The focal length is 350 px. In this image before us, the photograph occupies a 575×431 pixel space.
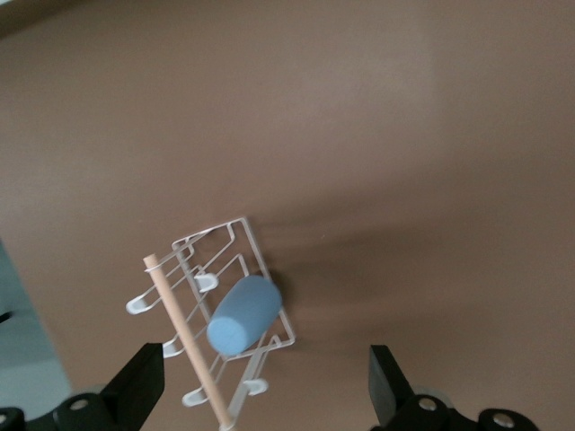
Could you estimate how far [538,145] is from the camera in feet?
1.474

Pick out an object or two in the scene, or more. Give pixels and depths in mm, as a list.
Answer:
- pale wooden dowel [188, 345]: 410 mm
- cup [243, 314]: 429 mm

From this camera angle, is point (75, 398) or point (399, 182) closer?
point (75, 398)

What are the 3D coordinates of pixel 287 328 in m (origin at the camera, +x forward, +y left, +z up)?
(0.575, 0.005, -0.180)

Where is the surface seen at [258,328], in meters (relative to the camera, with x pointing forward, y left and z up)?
(0.443, 0.041, -0.138)

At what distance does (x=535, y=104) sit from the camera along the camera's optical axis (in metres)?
0.439

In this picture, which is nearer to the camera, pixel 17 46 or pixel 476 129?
pixel 476 129

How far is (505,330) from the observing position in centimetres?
51.7

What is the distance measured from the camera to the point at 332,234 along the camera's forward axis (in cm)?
52.3

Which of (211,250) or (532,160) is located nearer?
(532,160)

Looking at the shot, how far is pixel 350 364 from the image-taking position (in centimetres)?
57.3

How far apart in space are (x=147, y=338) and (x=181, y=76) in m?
0.452

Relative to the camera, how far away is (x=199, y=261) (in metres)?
0.571

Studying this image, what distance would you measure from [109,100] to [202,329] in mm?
399

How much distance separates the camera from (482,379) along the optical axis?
54.2 centimetres

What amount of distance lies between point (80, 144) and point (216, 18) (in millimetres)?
294

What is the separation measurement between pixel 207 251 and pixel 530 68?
0.513 m

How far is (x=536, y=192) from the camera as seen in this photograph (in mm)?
464
